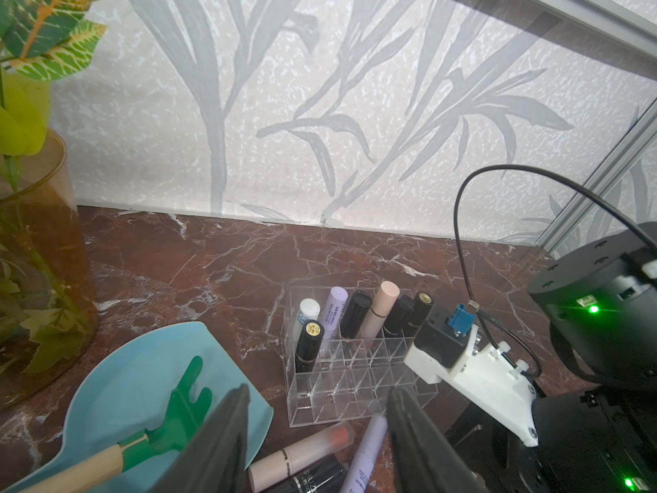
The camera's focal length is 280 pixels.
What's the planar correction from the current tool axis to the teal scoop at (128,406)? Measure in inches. In gripper coordinates, pointing the fingers straight at the teal scoop at (128,406) calls for a shift of 6.3 inches left and 5.2 inches down.
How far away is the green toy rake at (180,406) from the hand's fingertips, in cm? From the end effector fingertips to the green toy rake at (180,406) it is 19.7 centimetres.
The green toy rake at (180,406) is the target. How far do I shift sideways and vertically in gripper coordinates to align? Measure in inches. Aligning the claw with the green toy rake at (180,406) in gripper coordinates takes 4.6 inches left and 5.2 inches down.
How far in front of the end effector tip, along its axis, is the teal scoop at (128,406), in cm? To be level with the teal scoop at (128,406), the gripper must still advance 8.9 centimetres.
